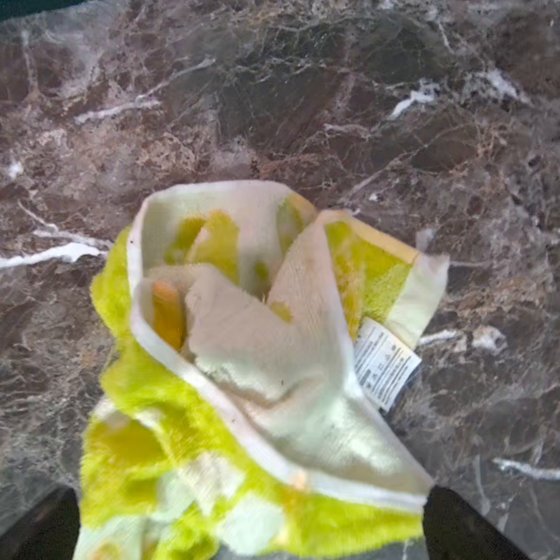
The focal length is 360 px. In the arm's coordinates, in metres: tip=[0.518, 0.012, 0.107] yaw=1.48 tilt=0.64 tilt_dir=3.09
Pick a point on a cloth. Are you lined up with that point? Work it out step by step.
Cloth: at (243, 449)
Where the gripper would land if it went straight down: (252, 464)
Gap right in the image ~ -0.003 m
Gap up in the image ~ 0.005 m
Image right, in the arm's axes = (cos(yaw), sin(yaw)) = (cos(1.48), sin(1.48)) = (0.091, 0.996)
Image up, in the arm's axes = (-sin(yaw), cos(yaw)) = (-0.996, 0.091)
Move = gap right * image right + gap up * image up = -0.003 * (0.091, 0.996) + 0.005 * (-0.996, 0.091) = (-0.005, -0.003) m
Target = tip + move = (0.518, 0.012) + (-0.005, -0.003) = (0.513, 0.009) m
Length of the move = sqrt((-0.005)**2 + (-0.003)**2) = 0.006 m
Lined up (within 0.02 m)? 0.006 < 0.02, so yes
